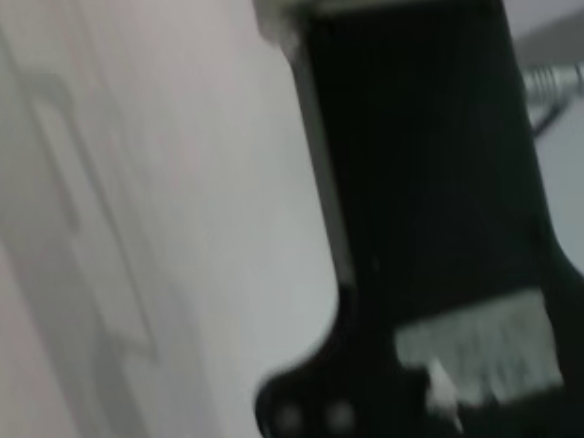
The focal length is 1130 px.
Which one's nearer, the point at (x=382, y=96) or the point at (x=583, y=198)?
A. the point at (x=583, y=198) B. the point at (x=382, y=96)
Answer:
B
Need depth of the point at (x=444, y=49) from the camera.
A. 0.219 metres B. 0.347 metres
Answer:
A
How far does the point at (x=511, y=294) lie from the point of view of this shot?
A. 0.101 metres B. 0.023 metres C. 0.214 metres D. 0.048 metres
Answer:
C
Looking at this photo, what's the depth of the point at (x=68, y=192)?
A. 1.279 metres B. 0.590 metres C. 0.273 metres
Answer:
C
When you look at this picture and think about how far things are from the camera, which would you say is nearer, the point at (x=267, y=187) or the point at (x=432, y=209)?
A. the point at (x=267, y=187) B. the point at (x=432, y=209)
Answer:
B
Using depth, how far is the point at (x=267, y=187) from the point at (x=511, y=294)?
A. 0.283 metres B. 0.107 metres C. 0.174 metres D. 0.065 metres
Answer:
A
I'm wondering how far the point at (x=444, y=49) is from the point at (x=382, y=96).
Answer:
0.015 metres
